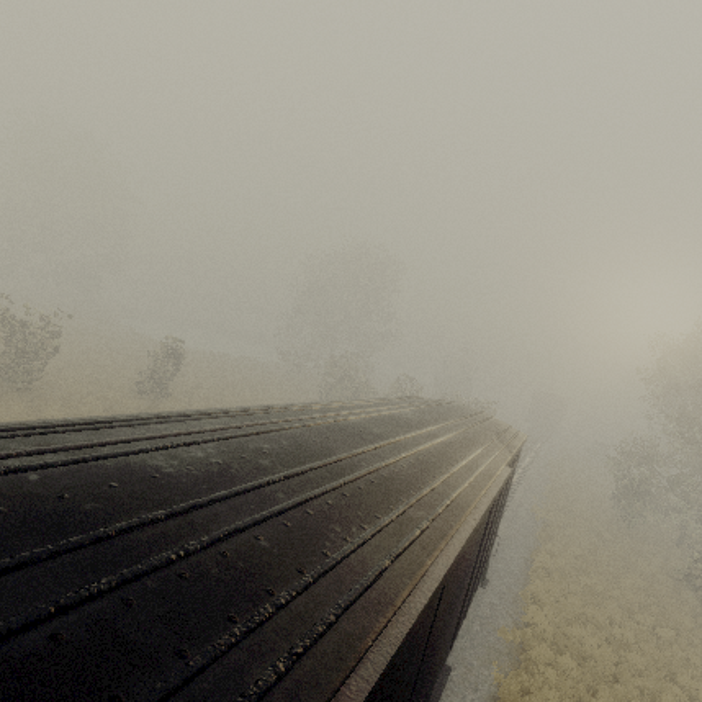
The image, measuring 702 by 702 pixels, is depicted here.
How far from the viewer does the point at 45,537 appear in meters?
2.56

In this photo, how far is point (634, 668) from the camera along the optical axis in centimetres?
1388

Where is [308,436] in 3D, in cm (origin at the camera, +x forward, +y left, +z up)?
(589, 45, -95)

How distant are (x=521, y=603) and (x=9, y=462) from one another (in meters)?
15.8

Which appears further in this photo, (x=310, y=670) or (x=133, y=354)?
(x=133, y=354)

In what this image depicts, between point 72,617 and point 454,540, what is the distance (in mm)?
3251

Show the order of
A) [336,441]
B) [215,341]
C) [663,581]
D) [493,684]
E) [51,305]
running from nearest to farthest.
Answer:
1. [336,441]
2. [493,684]
3. [663,581]
4. [51,305]
5. [215,341]

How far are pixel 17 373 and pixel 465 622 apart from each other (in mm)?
19641

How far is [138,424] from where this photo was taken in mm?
5087

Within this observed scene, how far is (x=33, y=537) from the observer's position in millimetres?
2538

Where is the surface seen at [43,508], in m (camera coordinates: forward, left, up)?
(2.80, 1.54, -0.79)

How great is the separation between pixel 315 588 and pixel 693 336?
3009 centimetres

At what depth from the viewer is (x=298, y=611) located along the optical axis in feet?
9.15

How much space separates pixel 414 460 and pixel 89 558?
4447 millimetres

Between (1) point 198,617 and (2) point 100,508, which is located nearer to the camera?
(1) point 198,617

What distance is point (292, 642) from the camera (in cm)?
255

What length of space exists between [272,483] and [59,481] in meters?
1.45

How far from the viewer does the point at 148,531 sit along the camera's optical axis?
290cm

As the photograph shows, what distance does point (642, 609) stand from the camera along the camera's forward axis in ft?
60.2

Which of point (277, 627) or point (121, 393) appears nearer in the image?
point (277, 627)

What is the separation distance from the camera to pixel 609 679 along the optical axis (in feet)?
42.2

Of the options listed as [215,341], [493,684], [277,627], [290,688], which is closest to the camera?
[290,688]
